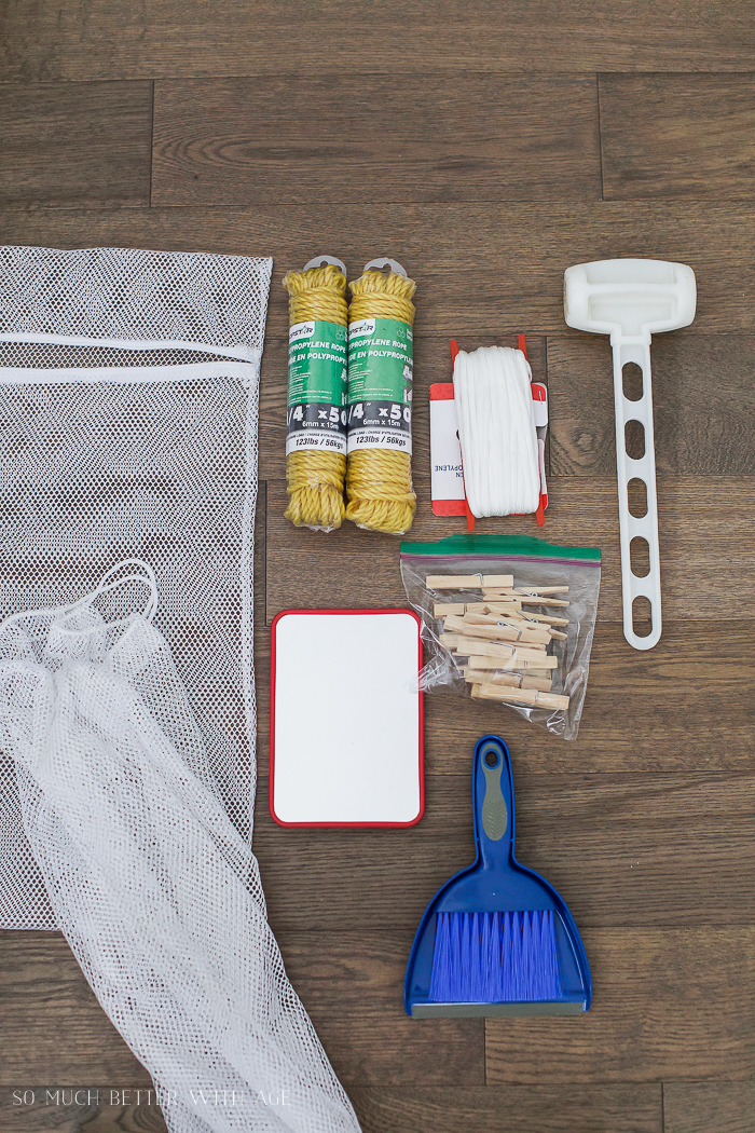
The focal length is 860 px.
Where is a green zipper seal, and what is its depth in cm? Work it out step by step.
Pixel: (500, 546)
Edge pixels: (401, 544), (598, 550)
Size in pixels = sqrt((598 - 401)^2 + (550 - 544)^2) = 197 px
True size: about 16.5 cm
Distance from the camera = focal length * true size / size in pixels = 860 * 16.5 / 197 = 72.0 cm
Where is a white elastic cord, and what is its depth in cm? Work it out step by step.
Pixel: (497, 431)
Edge pixels: (488, 346), (506, 515)
Size in pixels = sqrt((506 - 488)^2 + (515 - 346)^2) = 170 px
True size: about 13.7 cm
Distance from the camera = focal length * true size / size in pixels = 860 * 13.7 / 170 = 69.3 cm
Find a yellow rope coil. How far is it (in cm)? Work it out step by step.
Pixel: (317, 463)
Edge pixels: (315, 527), (317, 269)
Size in pixels = sqrt((317 - 315)^2 + (527 - 269)^2) = 258 px
True size: about 20.9 cm
Distance from the camera = focal length * true size / size in pixels = 860 * 20.9 / 258 = 69.7 cm
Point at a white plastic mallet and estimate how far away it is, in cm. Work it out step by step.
Pixel: (632, 331)
Edge pixels: (628, 259), (645, 647)
Size in pixels = sqrt((645 - 628)^2 + (647 - 259)^2) = 388 px
True size: about 32.8 cm
Distance from the camera = focal length * true size / size in pixels = 860 * 32.8 / 388 = 72.7 cm
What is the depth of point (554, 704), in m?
0.694
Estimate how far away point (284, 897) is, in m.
0.688
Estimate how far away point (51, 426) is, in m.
0.729
